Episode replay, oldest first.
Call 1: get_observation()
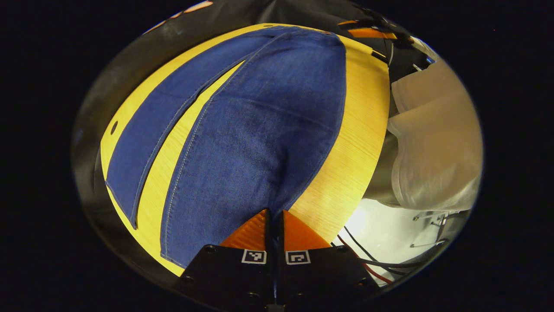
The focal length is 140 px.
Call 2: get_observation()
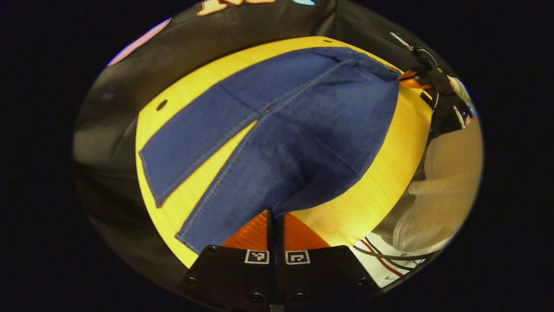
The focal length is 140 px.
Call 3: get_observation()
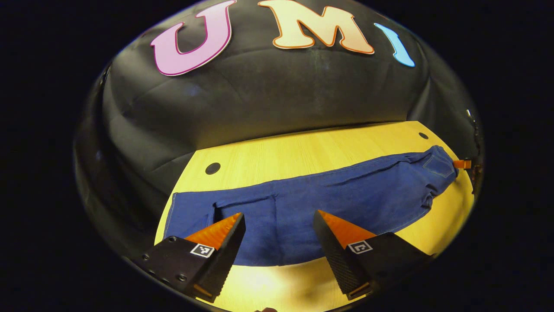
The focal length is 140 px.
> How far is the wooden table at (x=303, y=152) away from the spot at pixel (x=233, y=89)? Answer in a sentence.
The estimated distance from the spot at pixel (x=233, y=89) to the wooden table at (x=303, y=152) is 287 millimetres.
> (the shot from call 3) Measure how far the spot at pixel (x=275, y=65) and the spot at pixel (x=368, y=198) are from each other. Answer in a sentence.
The 3D distance between the spot at pixel (x=275, y=65) and the spot at pixel (x=368, y=198) comes to 422 millimetres.
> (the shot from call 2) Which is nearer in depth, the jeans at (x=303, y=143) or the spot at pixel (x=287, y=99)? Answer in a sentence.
The jeans at (x=303, y=143) and the spot at pixel (x=287, y=99) differ in depth, and the closer of them is the jeans at (x=303, y=143).
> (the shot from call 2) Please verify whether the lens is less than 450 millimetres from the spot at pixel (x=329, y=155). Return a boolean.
true
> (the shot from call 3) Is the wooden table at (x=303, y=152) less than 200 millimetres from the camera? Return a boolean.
false
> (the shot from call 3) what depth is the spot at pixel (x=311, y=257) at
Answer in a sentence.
The z-distance from the camera to the spot at pixel (x=311, y=257) is 162 millimetres.
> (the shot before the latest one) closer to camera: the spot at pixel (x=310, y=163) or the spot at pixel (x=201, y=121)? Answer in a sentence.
Of the spot at pixel (x=310, y=163) and the spot at pixel (x=201, y=121), the shallower in depth is the spot at pixel (x=310, y=163).
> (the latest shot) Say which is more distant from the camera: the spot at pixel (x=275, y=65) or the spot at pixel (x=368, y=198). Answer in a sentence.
Looking at the spot at pixel (x=275, y=65) and the spot at pixel (x=368, y=198), the one further back is the spot at pixel (x=275, y=65).
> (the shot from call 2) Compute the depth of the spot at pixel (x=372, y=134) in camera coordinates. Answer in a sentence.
Seen from the camera, the spot at pixel (x=372, y=134) lies at a depth of 191 millimetres.
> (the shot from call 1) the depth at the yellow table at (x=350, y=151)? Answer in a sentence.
Relative to the camera, the yellow table at (x=350, y=151) sits at a depth of 146 millimetres.
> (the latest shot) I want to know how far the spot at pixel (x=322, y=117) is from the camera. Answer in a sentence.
The photo places the spot at pixel (x=322, y=117) at a depth of 419 millimetres.
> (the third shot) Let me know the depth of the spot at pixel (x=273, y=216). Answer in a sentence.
From where the picture was taken, the spot at pixel (x=273, y=216) is about 234 millimetres away.
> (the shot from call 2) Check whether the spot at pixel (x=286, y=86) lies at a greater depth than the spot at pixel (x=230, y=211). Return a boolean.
true
